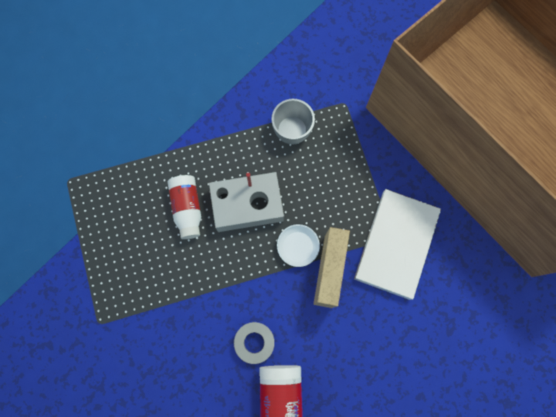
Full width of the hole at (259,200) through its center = 30 mm
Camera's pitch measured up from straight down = 13°
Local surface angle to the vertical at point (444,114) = 0°
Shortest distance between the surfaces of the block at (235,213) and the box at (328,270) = 72 mm
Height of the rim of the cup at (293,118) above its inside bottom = 49 mm
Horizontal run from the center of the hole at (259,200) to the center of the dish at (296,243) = 92 mm
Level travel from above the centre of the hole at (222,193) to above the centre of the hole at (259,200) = 59 mm
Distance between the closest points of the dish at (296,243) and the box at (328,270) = 7 mm
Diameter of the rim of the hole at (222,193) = 19 mm
